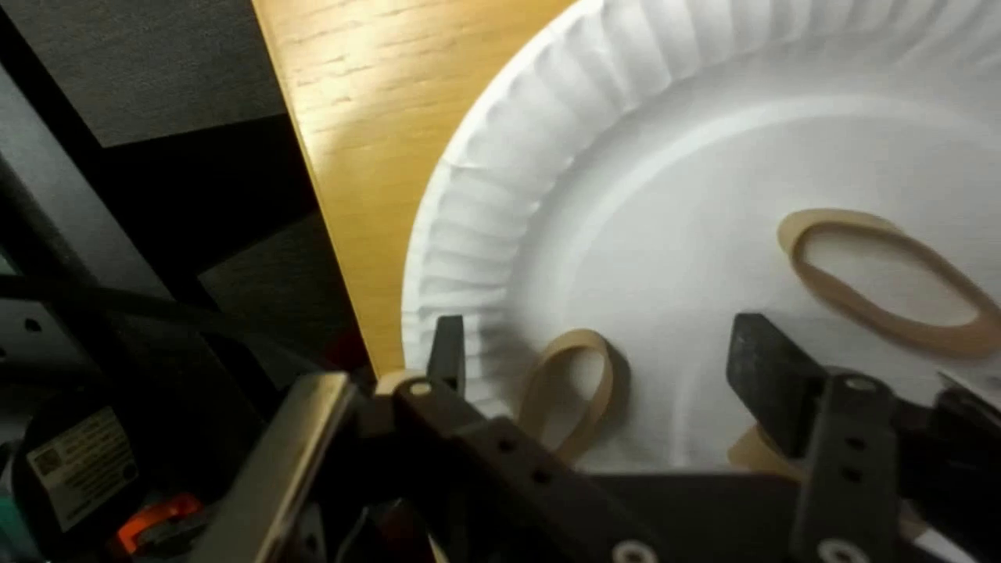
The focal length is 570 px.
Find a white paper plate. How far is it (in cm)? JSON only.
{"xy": [683, 118], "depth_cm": 14.6}
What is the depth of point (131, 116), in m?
0.983
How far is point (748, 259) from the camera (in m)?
0.157
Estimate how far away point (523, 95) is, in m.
0.145
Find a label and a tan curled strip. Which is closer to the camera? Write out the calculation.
Label: pixel (81, 462), depth ~ 19.3 cm
Tan curled strip: pixel (964, 341), depth ~ 15.1 cm
Compare the depths: 15.1 < 19.3
Answer: tan curled strip
